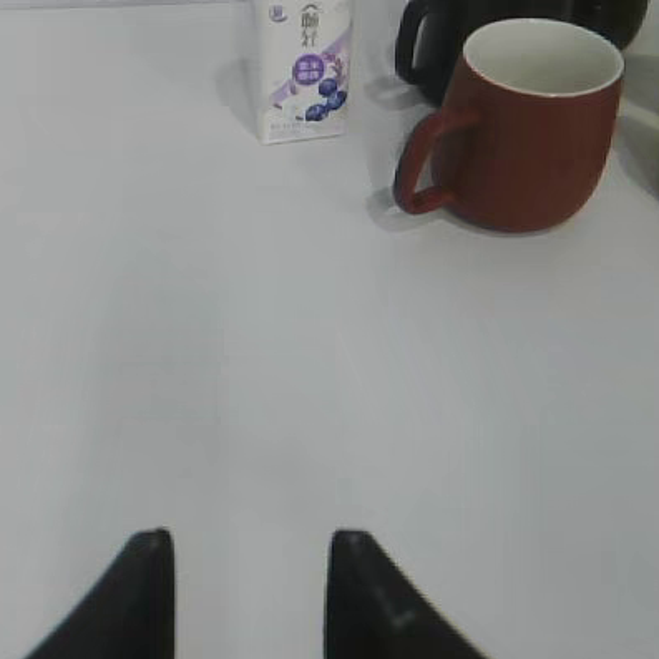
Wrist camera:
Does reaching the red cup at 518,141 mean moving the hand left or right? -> Right
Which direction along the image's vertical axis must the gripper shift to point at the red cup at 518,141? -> Up
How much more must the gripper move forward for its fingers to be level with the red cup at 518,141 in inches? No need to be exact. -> 12 inches
